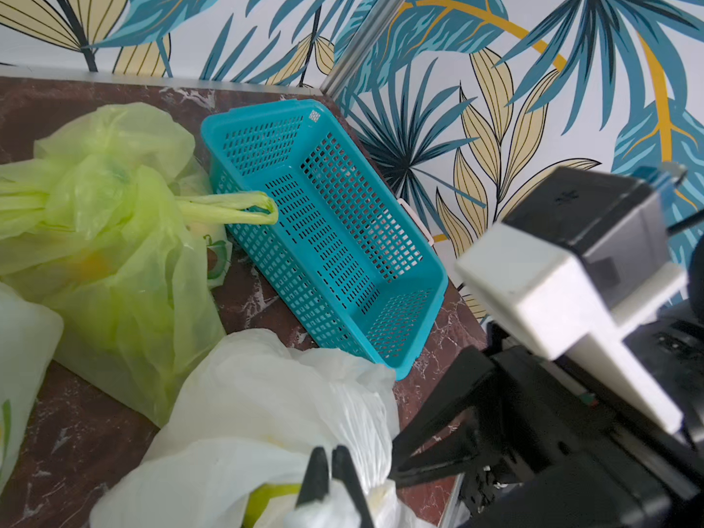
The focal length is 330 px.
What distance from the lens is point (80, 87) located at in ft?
1.253

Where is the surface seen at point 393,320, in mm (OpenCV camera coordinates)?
(61, 79, 495)

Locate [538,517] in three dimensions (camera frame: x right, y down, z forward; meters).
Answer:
(0.062, 0.079, 0.111)

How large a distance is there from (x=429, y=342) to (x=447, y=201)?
33.3 cm

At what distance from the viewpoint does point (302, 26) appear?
0.627 metres

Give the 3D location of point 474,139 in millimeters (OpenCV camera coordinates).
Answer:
(257, -246, 722)

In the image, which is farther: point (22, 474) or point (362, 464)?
point (22, 474)

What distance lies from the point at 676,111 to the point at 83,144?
79.2 cm

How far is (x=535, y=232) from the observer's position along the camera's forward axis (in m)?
0.100

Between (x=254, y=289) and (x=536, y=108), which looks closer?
(x=254, y=289)

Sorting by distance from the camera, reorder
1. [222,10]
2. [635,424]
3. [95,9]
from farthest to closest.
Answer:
[222,10] > [95,9] > [635,424]

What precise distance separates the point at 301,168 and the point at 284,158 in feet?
0.139

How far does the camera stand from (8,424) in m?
0.184

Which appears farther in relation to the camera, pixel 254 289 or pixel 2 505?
pixel 254 289

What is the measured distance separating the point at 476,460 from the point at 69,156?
312 mm

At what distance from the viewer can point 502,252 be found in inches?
4.10

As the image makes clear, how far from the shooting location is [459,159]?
0.748 meters

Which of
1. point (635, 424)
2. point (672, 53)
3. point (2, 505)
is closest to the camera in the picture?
point (635, 424)

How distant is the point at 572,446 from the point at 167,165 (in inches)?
12.68

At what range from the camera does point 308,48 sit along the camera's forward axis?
26.99 inches

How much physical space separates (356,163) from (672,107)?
19.94 inches

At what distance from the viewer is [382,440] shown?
15.3 cm

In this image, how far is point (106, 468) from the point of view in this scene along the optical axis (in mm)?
247
